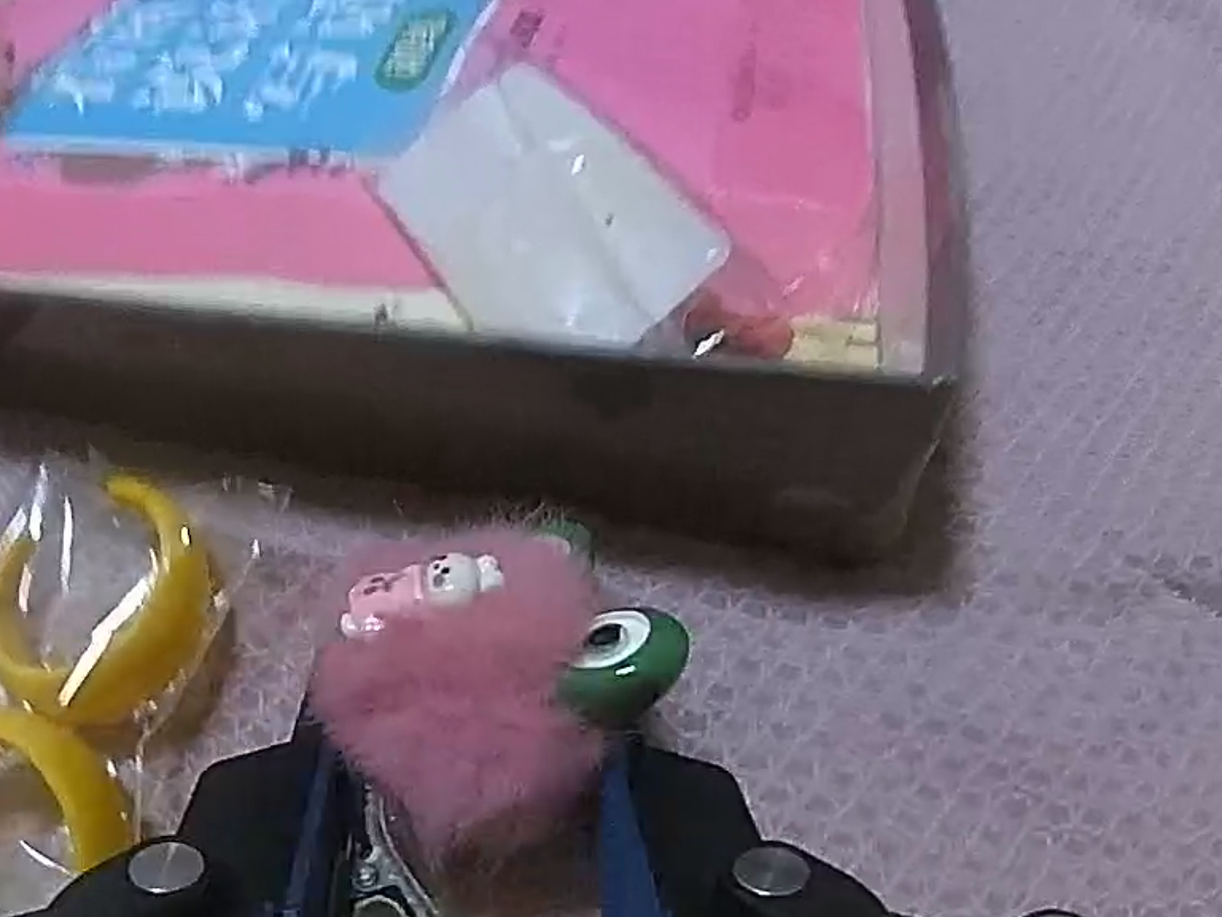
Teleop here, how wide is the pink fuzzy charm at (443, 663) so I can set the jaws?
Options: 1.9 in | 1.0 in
1.0 in
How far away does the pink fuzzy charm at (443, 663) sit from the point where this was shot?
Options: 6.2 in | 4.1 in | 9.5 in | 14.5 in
4.1 in
